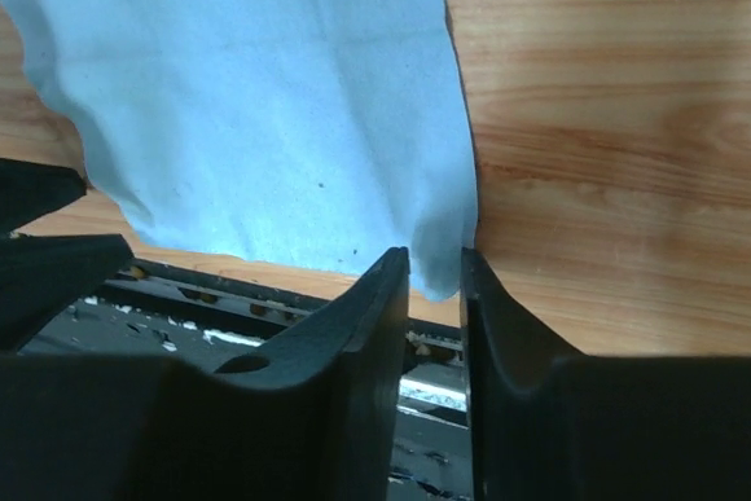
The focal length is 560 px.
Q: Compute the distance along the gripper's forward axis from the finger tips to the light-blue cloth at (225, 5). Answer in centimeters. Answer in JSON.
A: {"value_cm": 3.8}
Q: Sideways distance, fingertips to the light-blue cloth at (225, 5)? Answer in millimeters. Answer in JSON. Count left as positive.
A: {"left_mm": 50}
